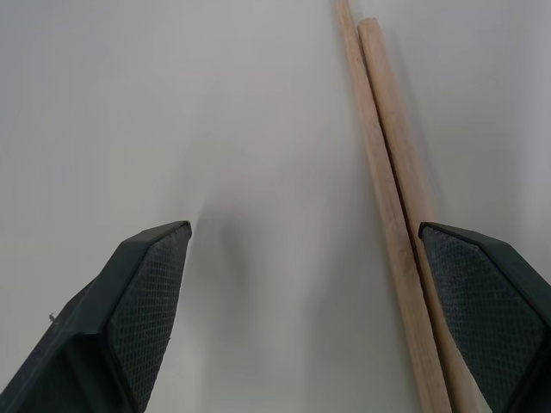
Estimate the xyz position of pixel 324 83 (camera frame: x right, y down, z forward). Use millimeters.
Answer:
(18, -45, 123)

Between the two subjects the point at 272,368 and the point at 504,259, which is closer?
the point at 504,259

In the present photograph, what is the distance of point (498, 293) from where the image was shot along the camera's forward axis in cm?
6.6

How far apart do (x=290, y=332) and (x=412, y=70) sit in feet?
0.332

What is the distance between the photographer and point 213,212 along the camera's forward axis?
0.383 feet

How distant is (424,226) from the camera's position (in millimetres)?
94

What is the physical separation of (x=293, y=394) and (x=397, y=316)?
4.0 cm

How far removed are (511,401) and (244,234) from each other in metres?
0.080

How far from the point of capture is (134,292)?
0.212 feet

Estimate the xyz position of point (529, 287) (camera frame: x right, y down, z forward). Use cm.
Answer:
(4.7, 1.5, 6.2)

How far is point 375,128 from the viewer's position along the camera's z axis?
0.386ft

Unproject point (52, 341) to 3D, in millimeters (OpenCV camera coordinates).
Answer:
(-36, 22, 55)

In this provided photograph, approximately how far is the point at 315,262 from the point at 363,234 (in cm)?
1.8

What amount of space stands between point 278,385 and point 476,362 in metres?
0.057

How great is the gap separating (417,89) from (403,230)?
51mm

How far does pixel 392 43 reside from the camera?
12.5 cm

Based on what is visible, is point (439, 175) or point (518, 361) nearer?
point (518, 361)

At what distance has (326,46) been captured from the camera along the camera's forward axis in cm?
12.6

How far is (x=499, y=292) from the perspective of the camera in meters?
0.066

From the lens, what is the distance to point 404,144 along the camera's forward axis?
0.116 m
